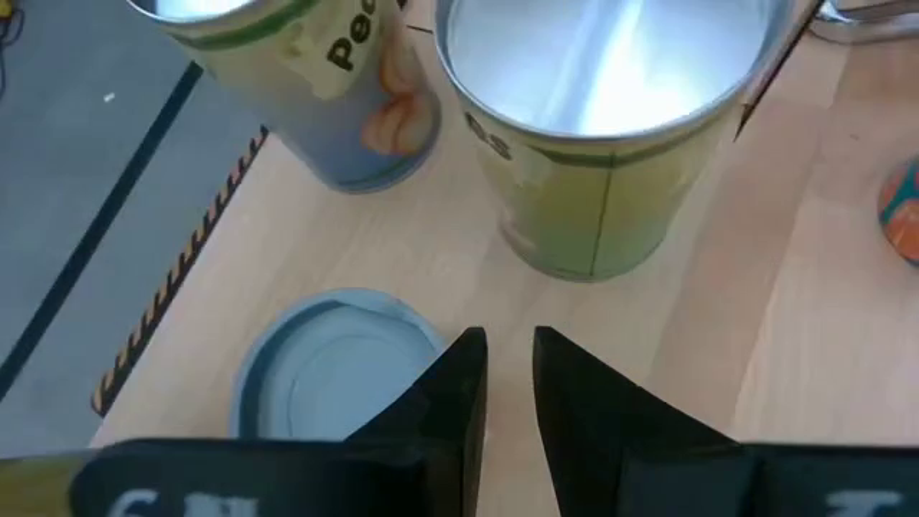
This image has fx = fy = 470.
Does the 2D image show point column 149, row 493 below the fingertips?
yes

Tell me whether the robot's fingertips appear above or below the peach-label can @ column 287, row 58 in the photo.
below

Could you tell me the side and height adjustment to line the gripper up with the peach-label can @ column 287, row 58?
5.9 cm left / 6.5 cm up

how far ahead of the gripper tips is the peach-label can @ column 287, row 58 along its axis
4.2 cm

